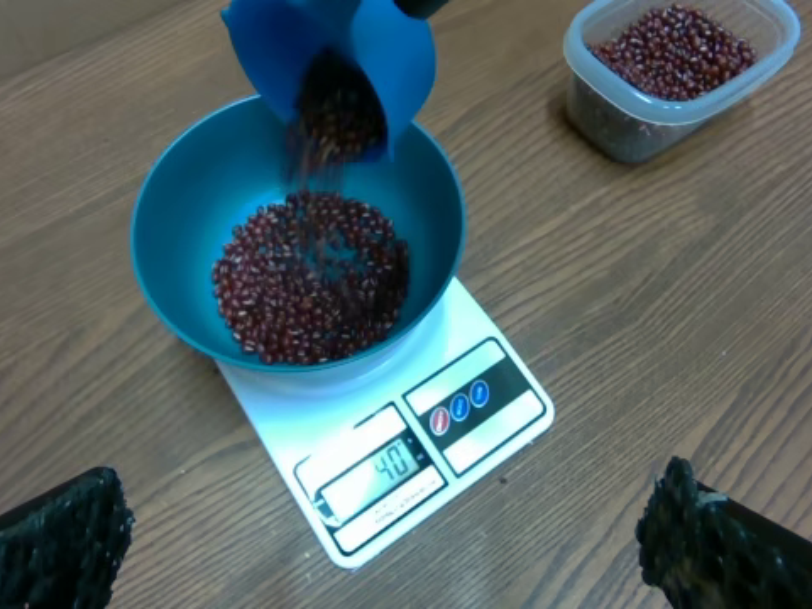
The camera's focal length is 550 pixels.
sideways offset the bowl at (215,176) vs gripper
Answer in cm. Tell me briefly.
Should be 10.5 cm to the left.
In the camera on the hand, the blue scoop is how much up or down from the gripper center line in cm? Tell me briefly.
Go 7.5 cm up.
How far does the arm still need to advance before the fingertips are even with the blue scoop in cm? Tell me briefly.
18.1 cm more.
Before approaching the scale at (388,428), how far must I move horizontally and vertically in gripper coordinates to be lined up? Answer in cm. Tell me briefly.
Shift 0.4 cm to the left and 12.7 cm down.
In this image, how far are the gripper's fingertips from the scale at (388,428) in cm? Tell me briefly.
I'd put it at 22.0 cm.
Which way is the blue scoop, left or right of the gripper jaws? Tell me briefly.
I'd say left.
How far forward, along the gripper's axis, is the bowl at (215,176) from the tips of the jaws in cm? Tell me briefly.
Still 25.0 cm.
